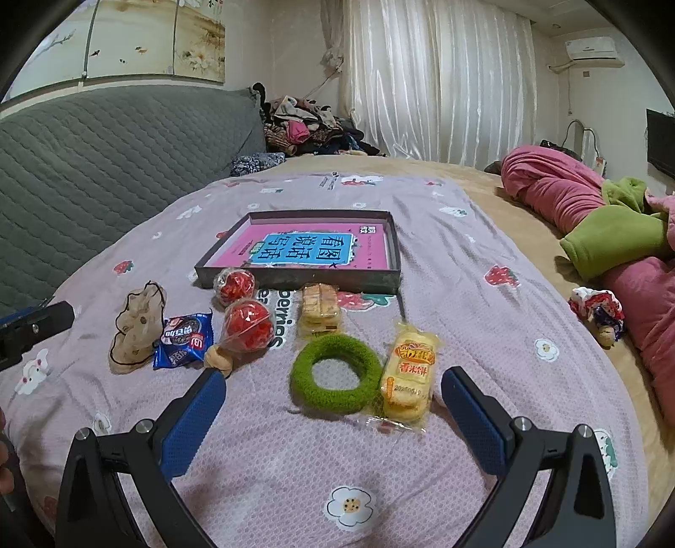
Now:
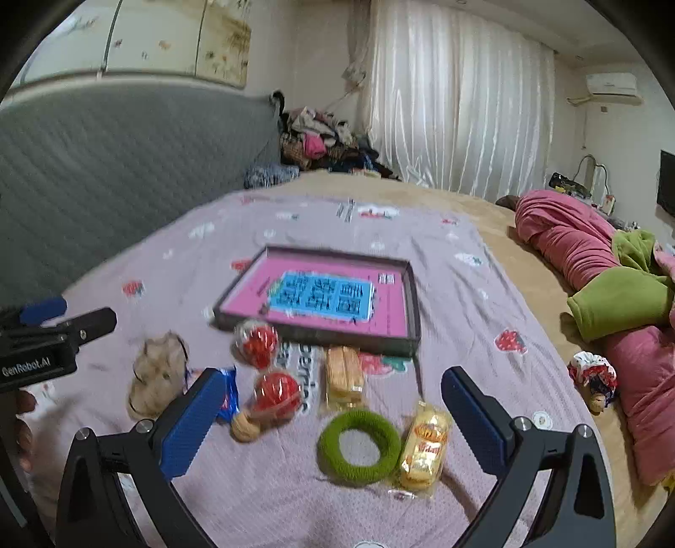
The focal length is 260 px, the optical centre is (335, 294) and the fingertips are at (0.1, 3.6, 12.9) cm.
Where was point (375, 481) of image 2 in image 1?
[353, 410]
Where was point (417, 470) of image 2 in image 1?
[400, 392]
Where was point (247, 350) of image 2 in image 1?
[224, 295]
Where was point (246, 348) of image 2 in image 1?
[223, 293]
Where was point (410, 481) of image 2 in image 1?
[393, 407]
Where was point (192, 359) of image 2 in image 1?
[171, 308]
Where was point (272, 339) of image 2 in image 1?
[248, 283]
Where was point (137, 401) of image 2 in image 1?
[118, 353]
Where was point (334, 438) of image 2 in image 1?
[306, 365]
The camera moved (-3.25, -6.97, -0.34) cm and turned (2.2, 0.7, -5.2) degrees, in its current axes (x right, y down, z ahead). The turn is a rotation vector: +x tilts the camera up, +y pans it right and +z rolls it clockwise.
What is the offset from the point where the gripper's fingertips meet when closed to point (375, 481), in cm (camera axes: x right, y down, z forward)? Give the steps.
Match in image 1: (353, 410)
Lens distortion: too large to triangulate
Estimated depth ~ 18.5 cm
Right of the camera ~ 3.6 cm
Down from the camera ~ 16.6 cm
Offset = (right, down, depth) - fingertips = (3.6, 16.6, 18.5) - (0.1, 3.6, 12.9) = (3.5, 13.0, 5.6) cm
Between the fingers? no
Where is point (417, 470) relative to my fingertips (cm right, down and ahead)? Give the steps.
Match in image 1: (400, 392)
Lens distortion: too large to triangulate
Estimated depth ~ 18.3 cm
Right of the camera ~ 7.2 cm
Down from the camera ~ 15.5 cm
Offset = (right, down, depth) - fingertips = (7.2, 15.5, 18.3) - (0.1, 3.6, 12.9) = (7.1, 11.9, 5.4) cm
Between the fingers? no
